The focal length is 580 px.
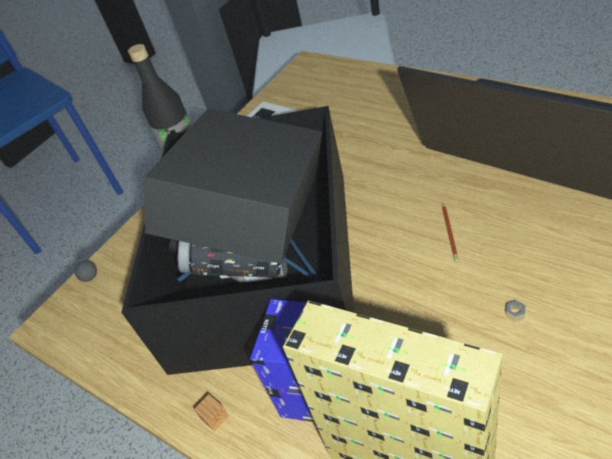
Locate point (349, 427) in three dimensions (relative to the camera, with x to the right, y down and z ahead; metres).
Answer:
(0.049, 0.220, 0.647)

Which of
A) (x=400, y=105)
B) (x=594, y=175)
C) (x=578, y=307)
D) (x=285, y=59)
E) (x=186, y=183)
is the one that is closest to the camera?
(x=186, y=183)

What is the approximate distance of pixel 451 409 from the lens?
0.507 metres

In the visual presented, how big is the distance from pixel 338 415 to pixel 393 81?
90.2 cm

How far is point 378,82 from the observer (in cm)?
134.7

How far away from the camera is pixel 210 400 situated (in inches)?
32.54

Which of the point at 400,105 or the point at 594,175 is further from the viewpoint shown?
the point at 400,105

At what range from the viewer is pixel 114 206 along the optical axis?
7.517 ft

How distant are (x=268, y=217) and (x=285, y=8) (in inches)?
76.16

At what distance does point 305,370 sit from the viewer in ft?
1.922

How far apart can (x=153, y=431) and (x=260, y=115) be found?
74.4 centimetres

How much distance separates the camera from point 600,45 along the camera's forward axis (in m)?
2.361

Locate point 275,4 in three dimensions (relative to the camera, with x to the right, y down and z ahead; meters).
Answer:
(-0.127, -0.922, 2.388)

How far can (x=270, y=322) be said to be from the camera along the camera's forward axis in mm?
741

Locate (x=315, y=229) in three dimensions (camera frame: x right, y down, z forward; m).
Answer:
(0.017, -0.001, 1.059)

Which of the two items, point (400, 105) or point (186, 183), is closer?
point (186, 183)

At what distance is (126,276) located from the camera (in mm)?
1079

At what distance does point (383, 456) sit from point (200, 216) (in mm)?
373

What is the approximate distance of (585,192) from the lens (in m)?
0.988

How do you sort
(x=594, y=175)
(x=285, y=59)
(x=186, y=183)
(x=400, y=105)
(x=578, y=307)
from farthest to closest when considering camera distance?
(x=285, y=59)
(x=400, y=105)
(x=594, y=175)
(x=578, y=307)
(x=186, y=183)

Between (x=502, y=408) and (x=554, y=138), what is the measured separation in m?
0.424

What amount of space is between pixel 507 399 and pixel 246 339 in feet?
1.202
